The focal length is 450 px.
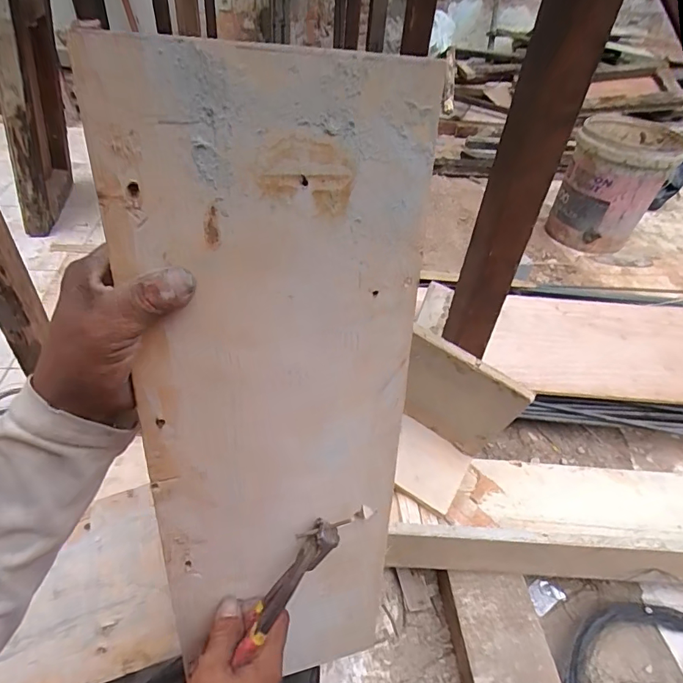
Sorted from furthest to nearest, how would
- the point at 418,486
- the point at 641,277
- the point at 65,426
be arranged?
the point at 641,277
the point at 418,486
the point at 65,426

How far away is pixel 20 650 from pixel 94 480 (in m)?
0.384

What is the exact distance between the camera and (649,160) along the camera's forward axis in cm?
135.2

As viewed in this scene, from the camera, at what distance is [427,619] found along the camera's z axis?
2.314ft

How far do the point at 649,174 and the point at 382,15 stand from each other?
40.50 inches

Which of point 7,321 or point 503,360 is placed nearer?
point 7,321

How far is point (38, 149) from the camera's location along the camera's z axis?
1.327 m

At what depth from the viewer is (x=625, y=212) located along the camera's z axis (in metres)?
1.482

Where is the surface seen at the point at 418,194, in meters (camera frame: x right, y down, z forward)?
(0.050, -0.096, 0.296)

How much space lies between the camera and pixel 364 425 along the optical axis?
35.6 centimetres

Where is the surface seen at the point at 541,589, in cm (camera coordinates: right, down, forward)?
(32.8, 40.9, 76.3)

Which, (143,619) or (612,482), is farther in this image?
(612,482)

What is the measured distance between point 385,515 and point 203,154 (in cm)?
34.3

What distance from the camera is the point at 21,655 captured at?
512 mm

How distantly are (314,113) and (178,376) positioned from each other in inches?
7.30

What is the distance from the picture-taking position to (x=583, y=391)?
3.065 feet

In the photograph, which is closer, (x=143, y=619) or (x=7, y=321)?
(x=143, y=619)

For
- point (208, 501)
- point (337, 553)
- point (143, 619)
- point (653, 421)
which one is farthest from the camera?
point (653, 421)

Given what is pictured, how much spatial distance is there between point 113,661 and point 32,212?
1293mm

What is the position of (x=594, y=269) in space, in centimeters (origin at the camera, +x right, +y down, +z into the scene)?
(81.9, -23.4, 150.1)

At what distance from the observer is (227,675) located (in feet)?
1.130

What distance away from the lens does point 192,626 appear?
1.303ft

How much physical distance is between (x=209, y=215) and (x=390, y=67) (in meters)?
0.134
